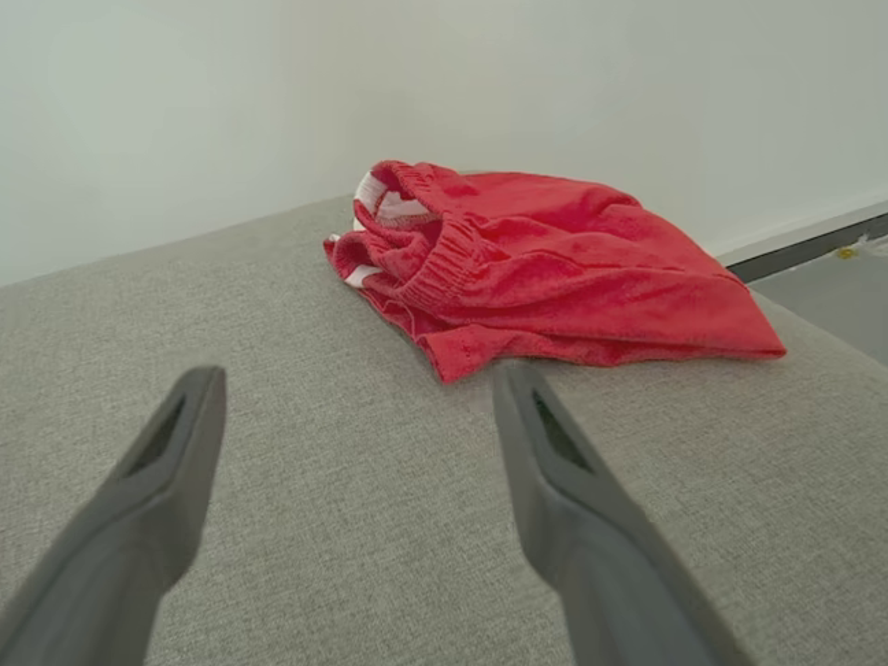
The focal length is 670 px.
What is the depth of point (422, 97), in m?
0.636
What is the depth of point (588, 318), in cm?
26.5
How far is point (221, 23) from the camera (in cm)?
55.3
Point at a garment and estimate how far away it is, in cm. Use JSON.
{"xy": [513, 263], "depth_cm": 26.1}
